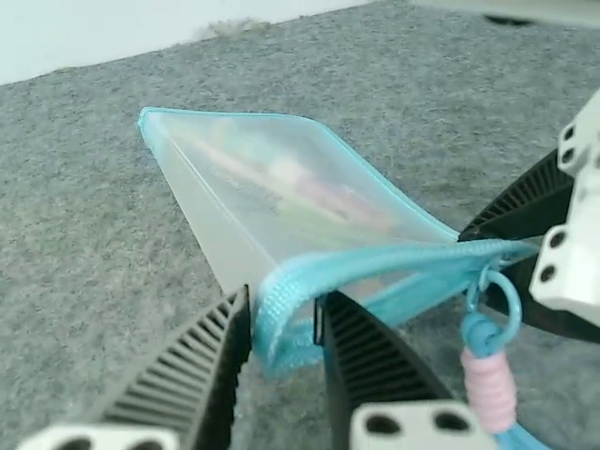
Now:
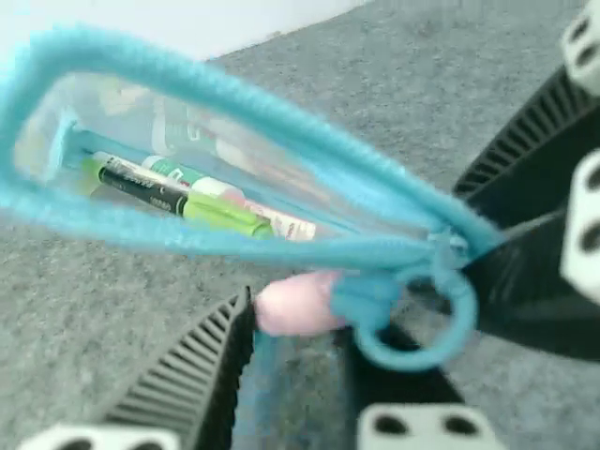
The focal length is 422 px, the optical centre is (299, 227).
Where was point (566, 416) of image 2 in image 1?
out of view
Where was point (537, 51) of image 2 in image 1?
out of view
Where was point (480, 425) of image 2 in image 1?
on the gripper
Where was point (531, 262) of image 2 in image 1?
on the gripper
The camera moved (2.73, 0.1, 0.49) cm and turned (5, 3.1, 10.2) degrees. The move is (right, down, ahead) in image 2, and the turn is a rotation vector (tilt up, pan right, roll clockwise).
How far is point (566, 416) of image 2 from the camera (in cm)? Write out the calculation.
Same point in image 1: out of view, so can't triangulate
Estimated depth: about 15.7 cm
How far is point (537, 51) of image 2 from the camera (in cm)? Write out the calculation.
Same point in image 1: out of view, so can't triangulate
Estimated depth: about 28.7 cm
